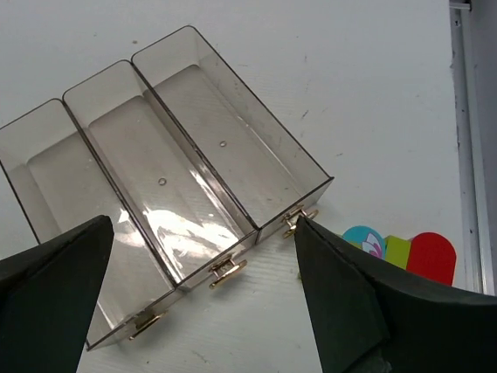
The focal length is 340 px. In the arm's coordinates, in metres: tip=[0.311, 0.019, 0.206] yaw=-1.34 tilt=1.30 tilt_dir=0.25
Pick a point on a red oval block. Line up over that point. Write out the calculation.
Red oval block: at (431, 260)
Where the gripper would land: (220, 279)
Gap right in the picture ≈ 0.183 m
Gap up in the picture ≈ 0.015 m
Picture right, in the arm's axes = (cos(yaw), sin(yaw)) = (cos(-1.34), sin(-1.34)) = (0.229, -0.973)
Picture up, in the arm's axes = (-sin(yaw), cos(yaw)) = (0.973, 0.229)
Move = gap right × picture right + gap up × picture up = 0.183 × (0.229, -0.973) + 0.015 × (0.973, 0.229) = (0.057, -0.175) m
New position = tip + move = (0.311, 0.019) + (0.057, -0.175) = (0.368, -0.156) m
Distance to move = √(0.057² + (-0.175)²) = 0.184 m
Lined up before moving (within 0.02 m)? 0.184 ≥ 0.02, so no
